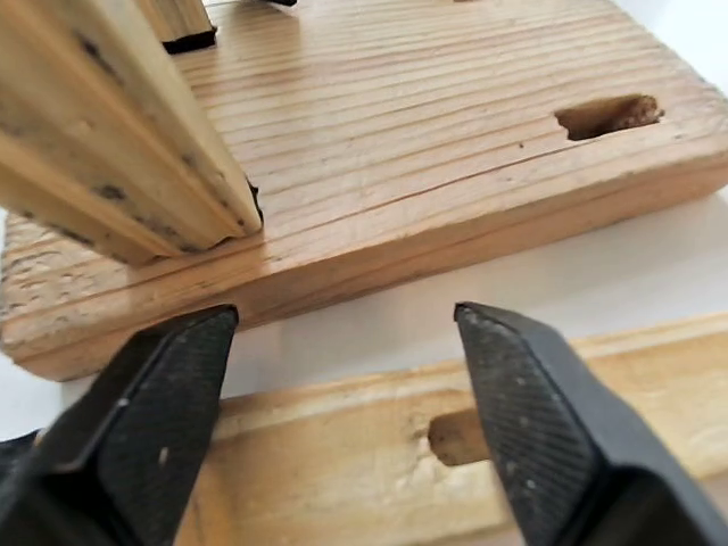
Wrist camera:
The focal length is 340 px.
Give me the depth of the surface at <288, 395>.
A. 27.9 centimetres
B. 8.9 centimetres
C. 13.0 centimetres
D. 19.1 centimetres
B.
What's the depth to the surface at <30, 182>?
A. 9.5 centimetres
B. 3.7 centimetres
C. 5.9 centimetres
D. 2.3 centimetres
C.
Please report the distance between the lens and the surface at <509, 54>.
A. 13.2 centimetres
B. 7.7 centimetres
A.
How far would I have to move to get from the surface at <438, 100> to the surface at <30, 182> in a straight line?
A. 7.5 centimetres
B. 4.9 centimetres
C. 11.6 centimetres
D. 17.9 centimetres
C.
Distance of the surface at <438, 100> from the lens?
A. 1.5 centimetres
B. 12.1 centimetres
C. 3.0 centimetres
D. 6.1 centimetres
B.
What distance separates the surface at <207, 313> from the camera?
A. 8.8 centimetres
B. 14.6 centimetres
A.
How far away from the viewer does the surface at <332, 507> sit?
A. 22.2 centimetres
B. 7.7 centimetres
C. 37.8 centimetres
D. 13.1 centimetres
B.
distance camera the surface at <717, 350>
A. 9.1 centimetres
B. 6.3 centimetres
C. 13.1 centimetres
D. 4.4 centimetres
A.
